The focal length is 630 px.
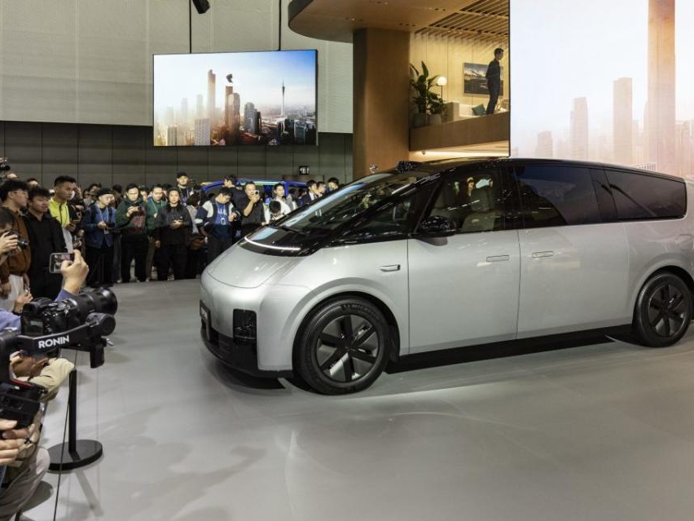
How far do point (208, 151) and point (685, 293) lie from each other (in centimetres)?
1521

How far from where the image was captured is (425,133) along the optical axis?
12.4 metres

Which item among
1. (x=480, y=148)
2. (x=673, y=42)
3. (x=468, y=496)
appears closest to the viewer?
(x=468, y=496)

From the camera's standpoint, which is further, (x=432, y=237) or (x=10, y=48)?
(x=10, y=48)

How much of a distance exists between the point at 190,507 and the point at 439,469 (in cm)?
111

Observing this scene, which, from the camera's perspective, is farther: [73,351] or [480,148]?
[480,148]

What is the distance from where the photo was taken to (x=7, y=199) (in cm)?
509

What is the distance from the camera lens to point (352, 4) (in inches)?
422

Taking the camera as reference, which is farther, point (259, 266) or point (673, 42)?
point (673, 42)

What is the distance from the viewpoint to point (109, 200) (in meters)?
8.30

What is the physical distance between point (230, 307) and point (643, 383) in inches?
105

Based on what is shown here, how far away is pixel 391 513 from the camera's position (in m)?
2.50

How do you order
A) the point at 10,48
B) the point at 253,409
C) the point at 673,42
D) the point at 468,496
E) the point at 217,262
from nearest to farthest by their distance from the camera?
1. the point at 468,496
2. the point at 253,409
3. the point at 217,262
4. the point at 673,42
5. the point at 10,48

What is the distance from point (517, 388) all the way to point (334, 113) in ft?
50.2

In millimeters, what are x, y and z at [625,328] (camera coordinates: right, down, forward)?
(2085, 507, 4658)

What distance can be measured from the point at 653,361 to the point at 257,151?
1533cm

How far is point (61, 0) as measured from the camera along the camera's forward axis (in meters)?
15.7

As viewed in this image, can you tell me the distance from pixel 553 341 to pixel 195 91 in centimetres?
1265

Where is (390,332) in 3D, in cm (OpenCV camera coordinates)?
(28, 45, 397)

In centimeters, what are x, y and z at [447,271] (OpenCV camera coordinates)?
(64, 7, 401)

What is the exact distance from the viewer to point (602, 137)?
7.27m

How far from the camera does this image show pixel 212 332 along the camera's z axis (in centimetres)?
407

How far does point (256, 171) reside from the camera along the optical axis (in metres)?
18.5
